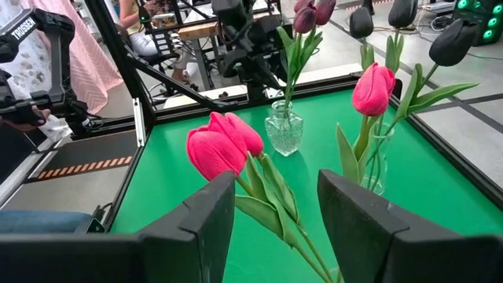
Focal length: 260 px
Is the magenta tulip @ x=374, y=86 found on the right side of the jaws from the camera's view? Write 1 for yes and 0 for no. 1
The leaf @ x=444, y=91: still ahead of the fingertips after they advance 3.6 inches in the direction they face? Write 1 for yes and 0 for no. 1
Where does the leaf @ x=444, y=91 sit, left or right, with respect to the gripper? For the leaf @ x=444, y=91, it's right.
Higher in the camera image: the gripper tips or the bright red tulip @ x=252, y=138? The bright red tulip @ x=252, y=138 is higher in the camera image.
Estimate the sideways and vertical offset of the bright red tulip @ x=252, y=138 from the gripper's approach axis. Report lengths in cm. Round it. Move the gripper 1 centimeter to the left and 2 centimeters down.
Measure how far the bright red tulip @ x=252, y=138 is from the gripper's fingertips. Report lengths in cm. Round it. The bright red tulip @ x=252, y=138 is 11 centimeters away.
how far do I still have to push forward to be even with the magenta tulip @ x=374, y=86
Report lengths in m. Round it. About 0.13 meters, forward only.
